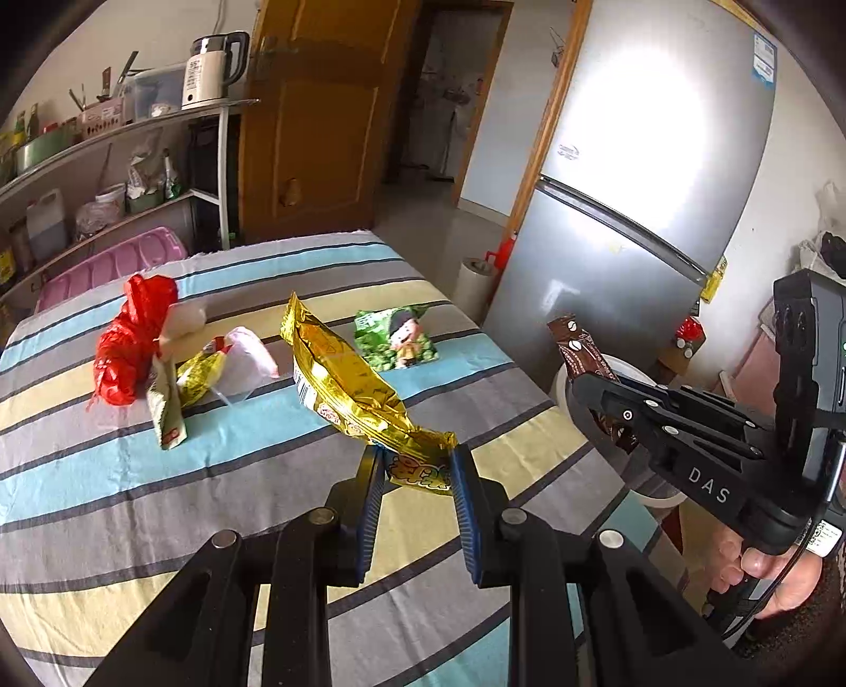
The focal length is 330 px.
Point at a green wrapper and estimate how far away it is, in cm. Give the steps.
Location: (392, 340)
Opposite edges: (356, 343), (423, 332)
Size in pixels = √((423 - 356)² + (343 - 332)²) = 68 px
Physical size ≈ 5.2 cm
Depth = focal length · physical size / size in pixels = 330 · 5.2 / 68 = 25.2 cm
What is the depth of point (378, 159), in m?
1.37
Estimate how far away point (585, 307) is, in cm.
72.9
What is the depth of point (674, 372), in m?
0.92
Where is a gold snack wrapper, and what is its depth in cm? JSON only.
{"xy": [336, 382], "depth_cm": 10.7}
